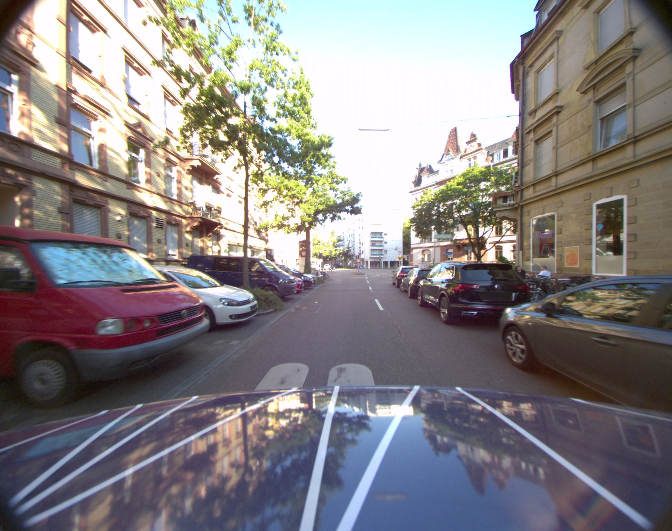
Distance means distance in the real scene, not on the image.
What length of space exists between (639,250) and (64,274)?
14002 mm

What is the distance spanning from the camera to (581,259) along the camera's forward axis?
9.58 metres

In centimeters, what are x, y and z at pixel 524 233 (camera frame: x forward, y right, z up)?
(1261, 999, 182)

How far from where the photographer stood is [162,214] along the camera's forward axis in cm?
1342

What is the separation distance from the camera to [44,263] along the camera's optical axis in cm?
274

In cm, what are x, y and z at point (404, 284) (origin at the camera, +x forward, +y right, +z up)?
(1350, 382, -95)

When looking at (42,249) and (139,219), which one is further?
(139,219)

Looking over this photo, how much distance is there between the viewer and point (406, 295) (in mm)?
12979

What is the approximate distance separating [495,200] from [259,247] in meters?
22.5

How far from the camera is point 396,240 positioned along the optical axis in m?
79.5

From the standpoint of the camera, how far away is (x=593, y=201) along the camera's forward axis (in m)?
9.07

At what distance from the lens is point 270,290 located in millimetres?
10188

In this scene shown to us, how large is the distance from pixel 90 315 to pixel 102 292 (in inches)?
21.5

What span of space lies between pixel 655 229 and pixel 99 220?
20249 millimetres

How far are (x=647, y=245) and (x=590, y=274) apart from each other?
6.54 ft

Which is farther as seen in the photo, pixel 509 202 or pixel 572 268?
pixel 509 202

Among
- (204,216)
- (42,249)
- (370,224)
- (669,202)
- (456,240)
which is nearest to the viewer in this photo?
(42,249)

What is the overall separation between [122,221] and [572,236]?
65.8ft

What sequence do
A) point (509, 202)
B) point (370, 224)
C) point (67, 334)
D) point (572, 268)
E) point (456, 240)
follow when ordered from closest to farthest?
point (67, 334) < point (572, 268) < point (509, 202) < point (456, 240) < point (370, 224)

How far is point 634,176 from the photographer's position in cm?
777

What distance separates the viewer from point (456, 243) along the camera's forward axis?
123 feet

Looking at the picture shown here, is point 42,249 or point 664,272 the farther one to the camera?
point 664,272

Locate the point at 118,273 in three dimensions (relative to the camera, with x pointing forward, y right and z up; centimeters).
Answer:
(350, -325, -9)
